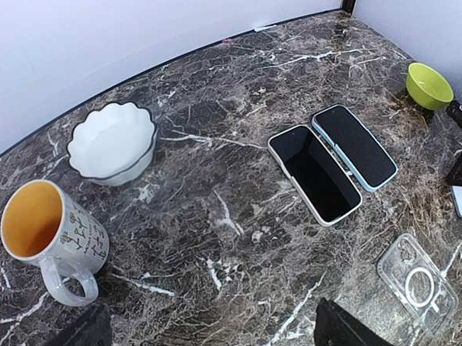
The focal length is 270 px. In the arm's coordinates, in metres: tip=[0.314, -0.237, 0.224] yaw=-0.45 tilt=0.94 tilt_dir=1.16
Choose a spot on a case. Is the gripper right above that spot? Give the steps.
Case: pixel (417, 284)
Going straight down, the gripper lands at: (222, 320)
Offset right in the picture ~ 0.267 m
Offset up in the picture ~ 0.008 m
Picture right, in the arm's axes = (cos(yaw), sin(yaw)) = (cos(-0.45), sin(-0.45)) = (0.900, -0.435)
Picture up, in the arm's axes = (-sin(yaw), cos(yaw)) = (0.435, 0.900)
Move = offset right * picture right + offset up * picture up = 0.267 * (0.900, -0.435) + 0.008 * (0.435, 0.900) = (0.244, -0.109) m
Goal = tip + move = (0.314, -0.237) + (0.244, -0.109) = (0.558, -0.346) m
Length of the move = sqrt(0.244**2 + (-0.109)**2) = 0.267 m
Lined up (within 0.02 m)? 0.267 >= 0.02, so no
